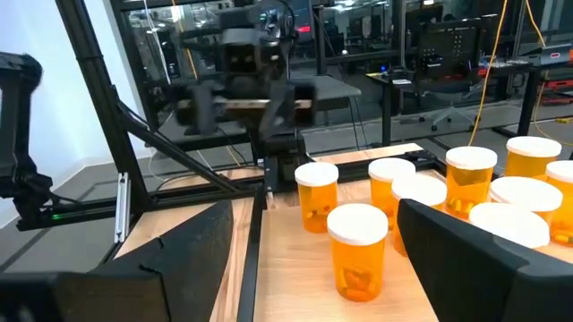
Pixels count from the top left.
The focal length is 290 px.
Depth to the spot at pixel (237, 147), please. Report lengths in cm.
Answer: Around 108.9 cm.
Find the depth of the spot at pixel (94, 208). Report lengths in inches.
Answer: Its depth is about 28.5 in.
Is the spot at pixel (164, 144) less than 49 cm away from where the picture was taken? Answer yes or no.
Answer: no
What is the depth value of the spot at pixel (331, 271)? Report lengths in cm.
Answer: Depth: 26.4 cm.
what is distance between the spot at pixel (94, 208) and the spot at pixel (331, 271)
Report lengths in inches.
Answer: I'd say 27.7 in.
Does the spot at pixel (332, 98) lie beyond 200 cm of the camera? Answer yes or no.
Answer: no
